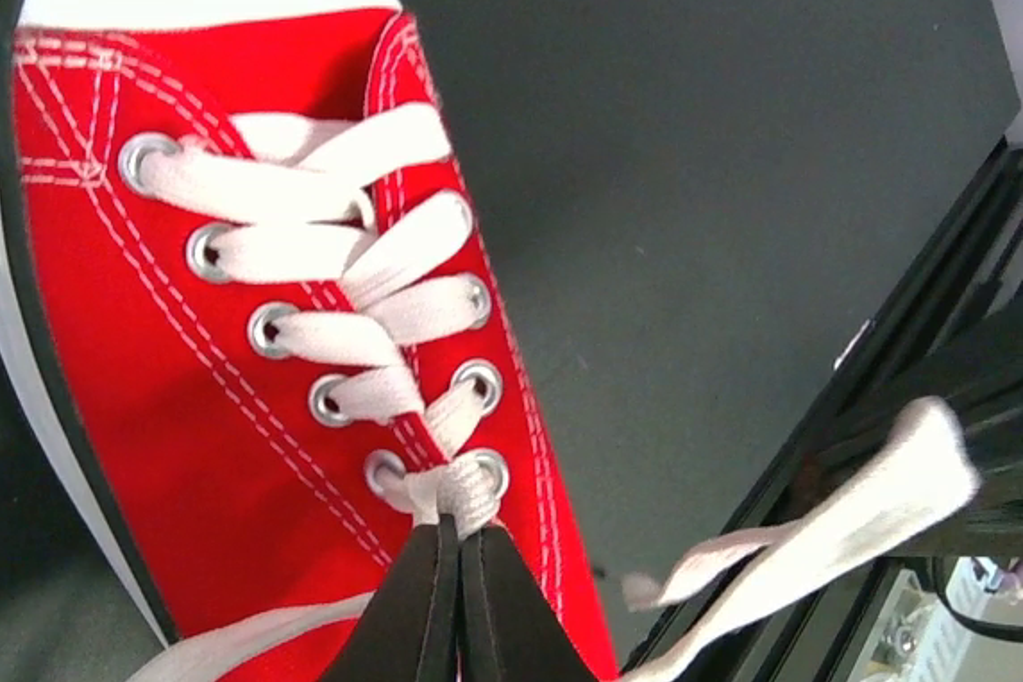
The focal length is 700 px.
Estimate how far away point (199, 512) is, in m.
0.115
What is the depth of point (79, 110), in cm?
10.4
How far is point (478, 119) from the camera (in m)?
0.197
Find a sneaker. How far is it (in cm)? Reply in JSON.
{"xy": [219, 228], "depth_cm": 11.3}
